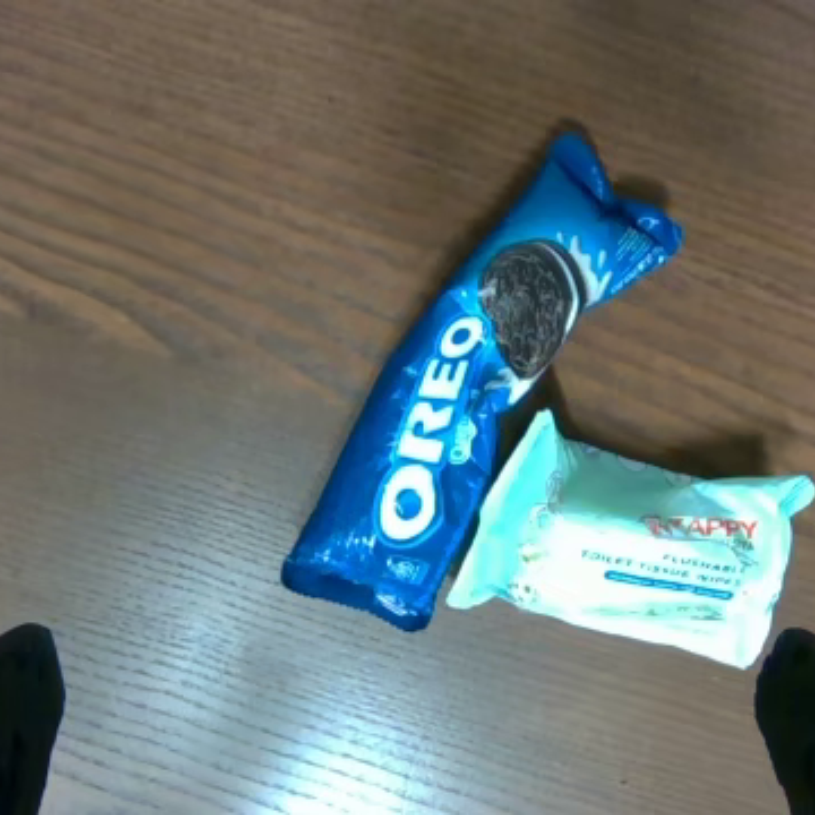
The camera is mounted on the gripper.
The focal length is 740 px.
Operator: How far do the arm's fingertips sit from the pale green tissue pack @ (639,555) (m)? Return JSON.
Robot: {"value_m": 0.19}
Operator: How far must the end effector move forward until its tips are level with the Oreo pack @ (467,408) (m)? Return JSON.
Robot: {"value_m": 0.17}
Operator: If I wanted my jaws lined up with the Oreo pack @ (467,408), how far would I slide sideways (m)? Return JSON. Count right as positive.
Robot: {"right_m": 0.02}
